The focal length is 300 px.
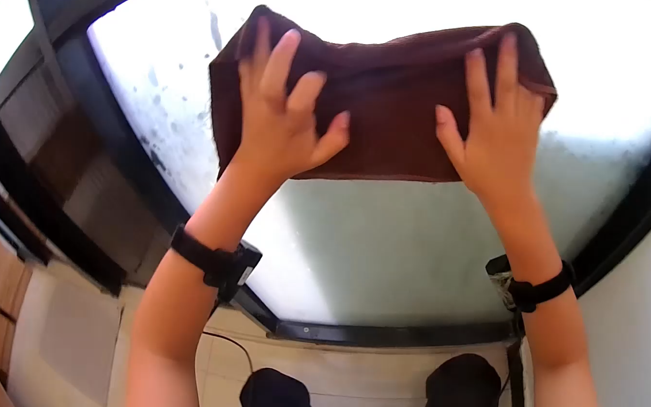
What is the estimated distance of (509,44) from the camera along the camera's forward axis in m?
0.17

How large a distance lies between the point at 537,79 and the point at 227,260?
0.32 metres

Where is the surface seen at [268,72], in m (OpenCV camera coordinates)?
(-0.042, -0.089, 0.187)

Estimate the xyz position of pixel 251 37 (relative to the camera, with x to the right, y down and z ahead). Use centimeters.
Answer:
(-6.3, -12.8, 20.1)

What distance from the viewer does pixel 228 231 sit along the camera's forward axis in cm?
26.1

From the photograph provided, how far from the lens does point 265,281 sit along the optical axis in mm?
757

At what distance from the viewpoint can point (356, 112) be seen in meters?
0.25

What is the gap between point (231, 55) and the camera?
0.21 meters

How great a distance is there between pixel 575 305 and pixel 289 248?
565mm

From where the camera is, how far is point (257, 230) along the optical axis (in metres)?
0.68

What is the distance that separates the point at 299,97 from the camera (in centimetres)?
19.8

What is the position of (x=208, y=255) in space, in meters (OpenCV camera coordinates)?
(-0.108, 0.047, 0.253)

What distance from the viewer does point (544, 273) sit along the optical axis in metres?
0.23

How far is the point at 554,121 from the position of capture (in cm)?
22.2
